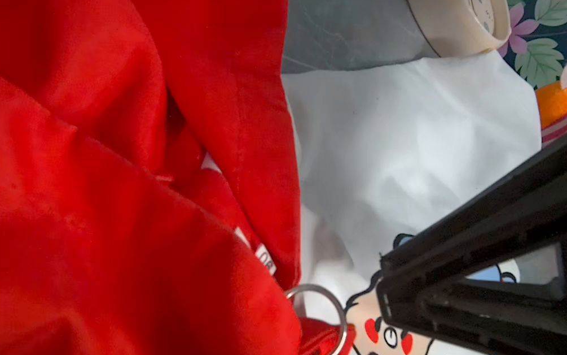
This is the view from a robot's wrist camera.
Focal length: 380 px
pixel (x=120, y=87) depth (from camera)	11.0 centimetres
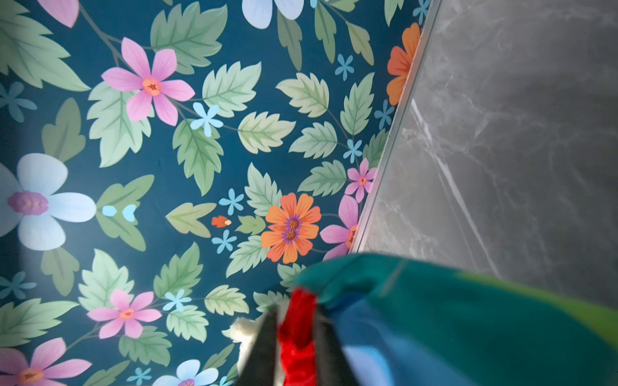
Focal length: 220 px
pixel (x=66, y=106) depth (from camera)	19.2 centimetres
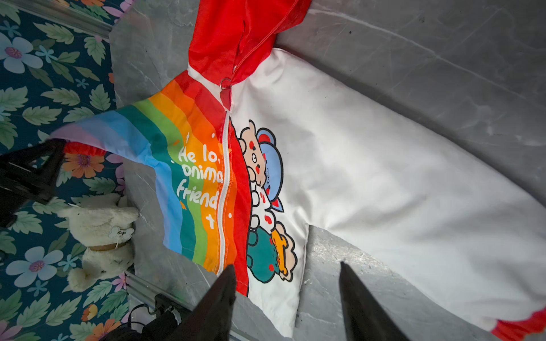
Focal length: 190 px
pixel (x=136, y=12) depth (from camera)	49.4 centimetres
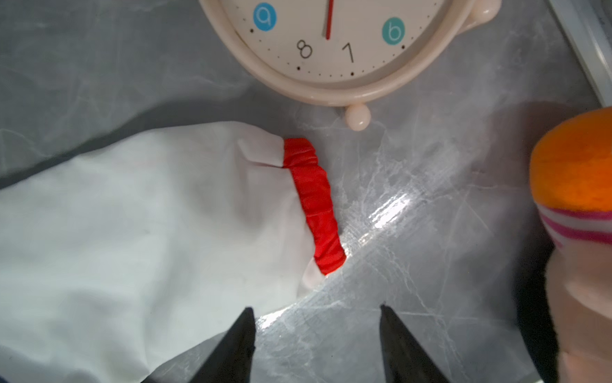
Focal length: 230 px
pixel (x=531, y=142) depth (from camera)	14.6 centimetres
